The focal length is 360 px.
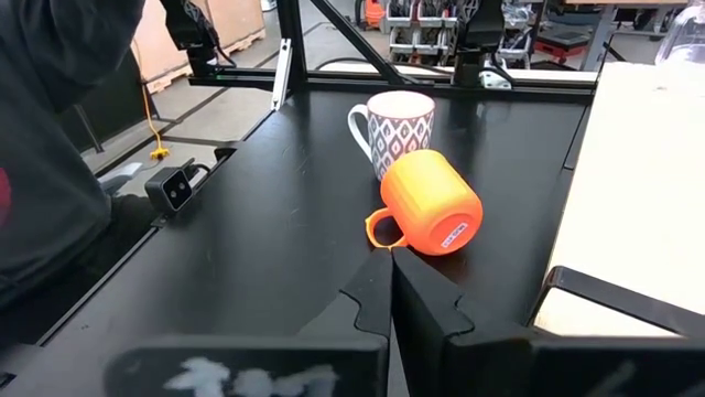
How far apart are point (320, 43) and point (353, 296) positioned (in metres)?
3.42

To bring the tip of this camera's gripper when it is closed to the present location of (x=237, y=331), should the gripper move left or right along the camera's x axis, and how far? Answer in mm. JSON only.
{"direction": "left", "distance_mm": 114}

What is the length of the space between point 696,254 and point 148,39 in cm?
351.5

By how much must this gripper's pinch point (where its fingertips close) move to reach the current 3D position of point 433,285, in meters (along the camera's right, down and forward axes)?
(0.007, 0.000, -0.033)

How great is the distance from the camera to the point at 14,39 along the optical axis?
499 mm

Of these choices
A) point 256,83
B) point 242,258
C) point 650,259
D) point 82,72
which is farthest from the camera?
point 256,83

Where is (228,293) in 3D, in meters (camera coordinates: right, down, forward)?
(-0.123, 0.094, 0.348)

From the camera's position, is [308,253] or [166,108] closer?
[308,253]

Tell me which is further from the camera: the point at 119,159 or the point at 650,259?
the point at 119,159

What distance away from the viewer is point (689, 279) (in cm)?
15.9

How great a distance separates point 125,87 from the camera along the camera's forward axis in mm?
2558

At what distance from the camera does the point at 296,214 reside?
442 millimetres

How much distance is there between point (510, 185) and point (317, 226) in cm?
25.8

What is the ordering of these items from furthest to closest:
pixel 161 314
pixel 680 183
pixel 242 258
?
pixel 242 258, pixel 161 314, pixel 680 183

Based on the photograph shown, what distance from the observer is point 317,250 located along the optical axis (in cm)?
39.0

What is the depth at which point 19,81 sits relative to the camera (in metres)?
0.52

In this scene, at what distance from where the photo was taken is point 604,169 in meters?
0.23

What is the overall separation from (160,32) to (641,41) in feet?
13.53

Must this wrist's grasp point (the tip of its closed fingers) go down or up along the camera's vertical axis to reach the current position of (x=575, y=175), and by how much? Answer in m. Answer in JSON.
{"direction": "up", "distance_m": 0.034}

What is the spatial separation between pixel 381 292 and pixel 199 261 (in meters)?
0.36

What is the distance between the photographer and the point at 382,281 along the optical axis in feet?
0.26

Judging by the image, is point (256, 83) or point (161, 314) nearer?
point (161, 314)

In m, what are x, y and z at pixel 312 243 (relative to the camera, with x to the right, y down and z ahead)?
(-0.046, 0.050, 0.400)

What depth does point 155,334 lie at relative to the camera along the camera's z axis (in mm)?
315

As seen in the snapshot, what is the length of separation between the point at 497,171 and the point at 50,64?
26.69 inches

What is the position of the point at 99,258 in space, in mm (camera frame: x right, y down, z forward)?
(-501, 117, 689)

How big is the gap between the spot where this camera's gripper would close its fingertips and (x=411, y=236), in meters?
0.25
